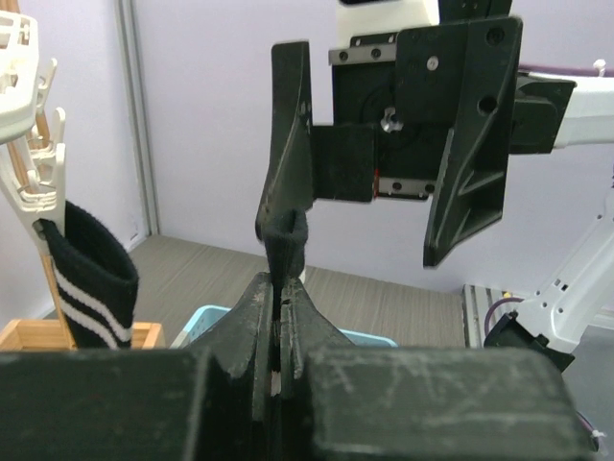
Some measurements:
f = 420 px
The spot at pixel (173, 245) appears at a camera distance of 940 mm.
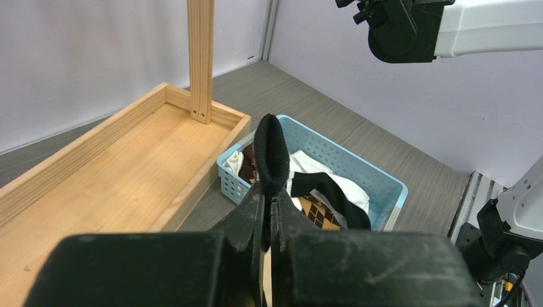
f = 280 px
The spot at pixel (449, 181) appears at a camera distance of 670 mm.
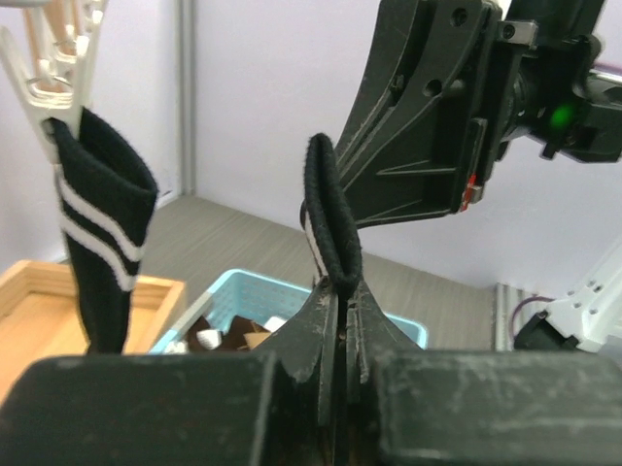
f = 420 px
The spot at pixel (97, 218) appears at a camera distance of 179 mm.
